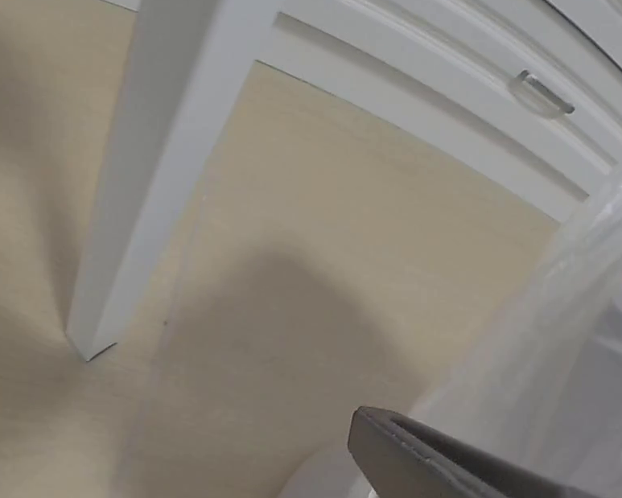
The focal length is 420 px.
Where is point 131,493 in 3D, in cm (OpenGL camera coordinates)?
(-9.1, -14.3, -20.5)

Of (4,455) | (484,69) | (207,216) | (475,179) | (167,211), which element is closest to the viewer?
(167,211)

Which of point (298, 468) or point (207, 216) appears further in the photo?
point (207, 216)

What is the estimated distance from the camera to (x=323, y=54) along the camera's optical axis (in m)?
0.553

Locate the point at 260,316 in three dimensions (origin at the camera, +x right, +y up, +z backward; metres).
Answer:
(-0.037, -0.052, -0.323)

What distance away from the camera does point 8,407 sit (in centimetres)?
18.6

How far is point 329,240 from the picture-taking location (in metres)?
0.416

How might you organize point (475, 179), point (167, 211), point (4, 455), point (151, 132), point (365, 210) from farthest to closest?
point (475, 179) → point (365, 210) → point (4, 455) → point (167, 211) → point (151, 132)

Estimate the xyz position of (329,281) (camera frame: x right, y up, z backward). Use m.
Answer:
(0.017, -0.029, -0.385)

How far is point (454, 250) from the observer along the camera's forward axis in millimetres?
528

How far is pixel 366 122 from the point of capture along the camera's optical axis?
60.6 cm

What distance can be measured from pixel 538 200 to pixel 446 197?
268mm

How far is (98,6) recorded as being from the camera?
0.455m

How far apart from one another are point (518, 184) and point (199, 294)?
0.627 metres

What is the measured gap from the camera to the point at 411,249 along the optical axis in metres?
0.481

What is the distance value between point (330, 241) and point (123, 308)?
0.832ft

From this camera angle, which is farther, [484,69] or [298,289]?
[484,69]

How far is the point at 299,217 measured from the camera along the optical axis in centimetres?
41.2

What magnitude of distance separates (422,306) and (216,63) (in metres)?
0.382

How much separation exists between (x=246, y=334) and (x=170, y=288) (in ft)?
0.215

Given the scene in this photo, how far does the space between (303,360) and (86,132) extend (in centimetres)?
27.1

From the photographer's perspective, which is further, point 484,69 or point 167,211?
point 484,69

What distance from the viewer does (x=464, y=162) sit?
0.693 metres
